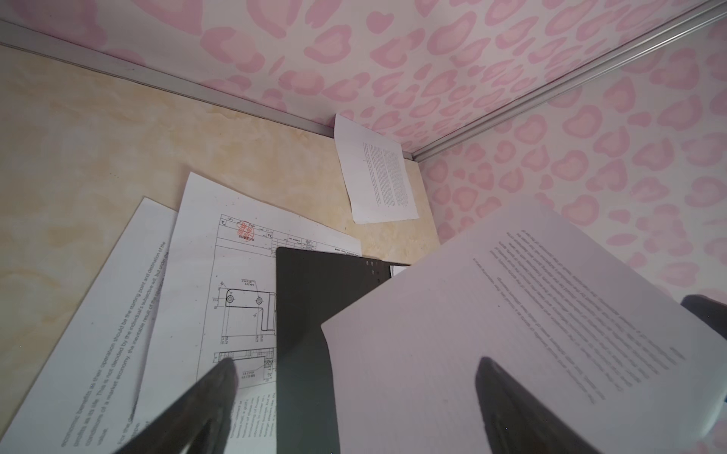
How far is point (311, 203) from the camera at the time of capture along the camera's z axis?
1.353ft

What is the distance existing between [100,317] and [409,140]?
0.72 metres

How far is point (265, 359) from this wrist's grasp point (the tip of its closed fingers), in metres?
0.24

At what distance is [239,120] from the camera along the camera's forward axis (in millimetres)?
348

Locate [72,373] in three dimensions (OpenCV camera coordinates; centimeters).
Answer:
(-20.5, 10.0, 18.3)

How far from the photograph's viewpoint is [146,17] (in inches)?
9.97

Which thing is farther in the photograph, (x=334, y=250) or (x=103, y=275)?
(x=334, y=250)

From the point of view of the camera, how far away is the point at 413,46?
39.1 centimetres

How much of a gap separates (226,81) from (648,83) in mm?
852

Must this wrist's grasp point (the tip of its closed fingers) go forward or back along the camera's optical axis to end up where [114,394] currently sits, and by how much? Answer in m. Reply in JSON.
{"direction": "forward", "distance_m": 0.102}

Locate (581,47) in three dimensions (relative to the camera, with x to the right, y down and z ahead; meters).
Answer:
(0.467, -0.347, 0.524)

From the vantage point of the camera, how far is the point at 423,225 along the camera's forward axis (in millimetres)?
730

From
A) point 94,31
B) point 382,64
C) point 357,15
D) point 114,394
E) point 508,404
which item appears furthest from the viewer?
point 382,64

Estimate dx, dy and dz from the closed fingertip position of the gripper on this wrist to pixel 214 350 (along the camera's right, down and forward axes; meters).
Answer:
(-0.141, 0.066, 0.161)

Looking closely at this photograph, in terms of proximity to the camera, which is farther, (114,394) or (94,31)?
(94,31)

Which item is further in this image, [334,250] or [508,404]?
[334,250]

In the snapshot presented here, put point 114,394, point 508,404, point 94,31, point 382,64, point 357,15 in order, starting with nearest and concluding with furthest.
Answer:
point 508,404
point 114,394
point 94,31
point 357,15
point 382,64

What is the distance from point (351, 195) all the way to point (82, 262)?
375 millimetres

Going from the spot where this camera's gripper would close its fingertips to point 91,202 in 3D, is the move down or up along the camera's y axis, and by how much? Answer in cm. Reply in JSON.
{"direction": "up", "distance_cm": 7.0}

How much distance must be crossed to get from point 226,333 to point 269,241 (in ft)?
0.37

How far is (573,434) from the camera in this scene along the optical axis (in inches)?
2.37

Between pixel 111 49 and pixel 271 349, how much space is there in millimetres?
353

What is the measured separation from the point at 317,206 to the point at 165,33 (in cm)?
26.3

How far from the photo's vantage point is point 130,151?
0.24 m

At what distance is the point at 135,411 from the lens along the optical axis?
0.666 ft

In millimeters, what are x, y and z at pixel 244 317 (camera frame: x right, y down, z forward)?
(-124, 95, 286)

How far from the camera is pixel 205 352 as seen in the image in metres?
0.25
